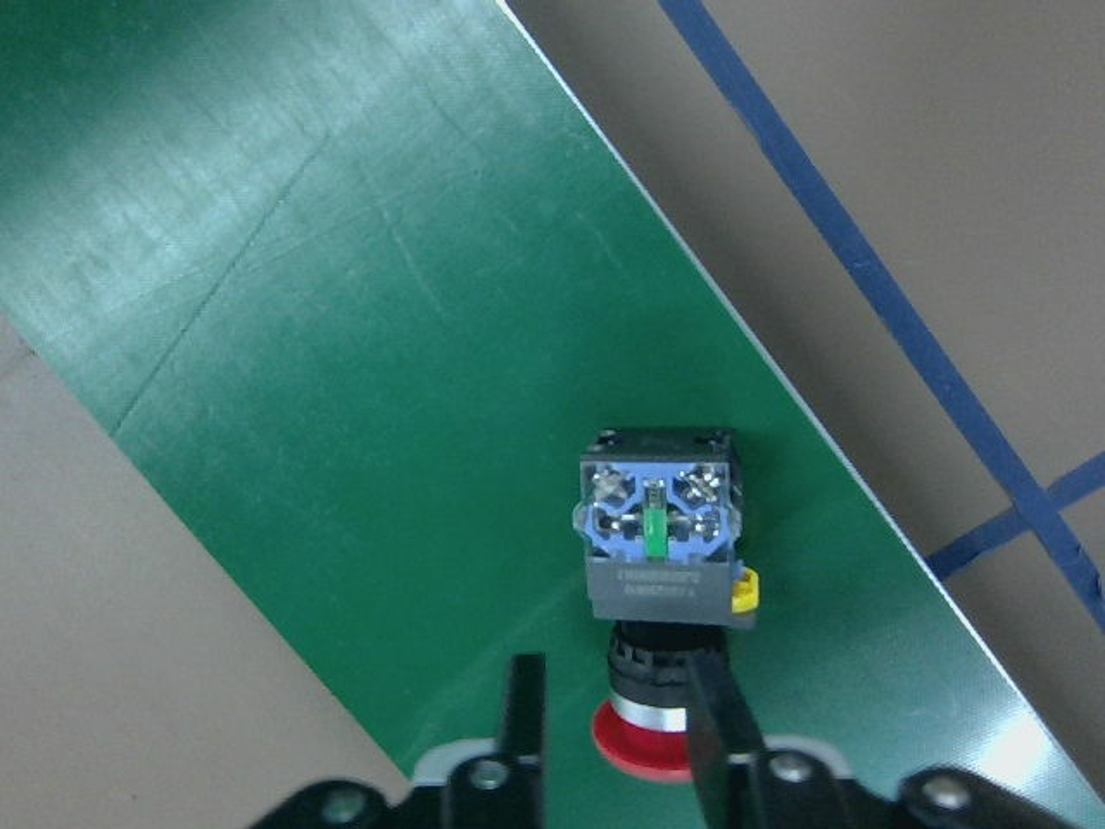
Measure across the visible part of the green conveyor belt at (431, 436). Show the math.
Physical size ~ 14.5 cm
Edge pixels: (240, 582), (680, 248)
Size in pixels = sqrt((680 - 240)**2 + (582 - 248)**2) = 552 px
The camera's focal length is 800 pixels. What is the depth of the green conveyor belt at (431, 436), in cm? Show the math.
Distance from the camera = focal length * physical size / size in pixels = 800 * 14.5 / 552 = 21.0 cm
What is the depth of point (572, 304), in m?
0.195
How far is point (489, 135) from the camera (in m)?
0.189
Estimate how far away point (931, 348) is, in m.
0.255
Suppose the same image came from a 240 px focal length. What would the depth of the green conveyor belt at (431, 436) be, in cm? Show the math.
Distance from the camera = focal length * physical size / size in pixels = 240 * 14.5 / 552 = 6.3 cm
